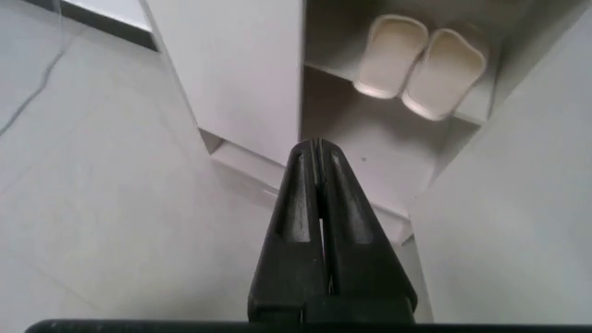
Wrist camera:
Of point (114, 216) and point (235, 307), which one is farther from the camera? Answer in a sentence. The more distant is point (114, 216).
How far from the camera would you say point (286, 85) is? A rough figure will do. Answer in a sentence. Its depth is about 20 in.
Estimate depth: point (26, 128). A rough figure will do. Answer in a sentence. Point (26, 128) sits about 39 in away.
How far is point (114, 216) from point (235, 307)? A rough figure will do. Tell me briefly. approx 17 in
